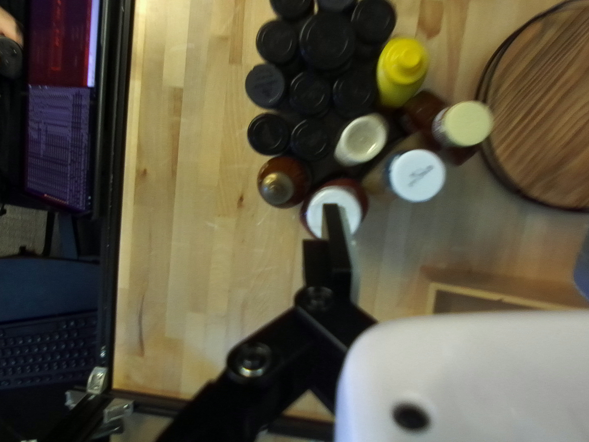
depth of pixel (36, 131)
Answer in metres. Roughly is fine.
0.64 m.

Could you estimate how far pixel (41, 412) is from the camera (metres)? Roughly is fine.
0.89 m.

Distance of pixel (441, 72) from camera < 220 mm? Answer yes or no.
No.

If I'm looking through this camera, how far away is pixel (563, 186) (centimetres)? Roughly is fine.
51 cm.

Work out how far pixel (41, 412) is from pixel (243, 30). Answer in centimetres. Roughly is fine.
86 cm.

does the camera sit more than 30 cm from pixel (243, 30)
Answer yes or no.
Yes.

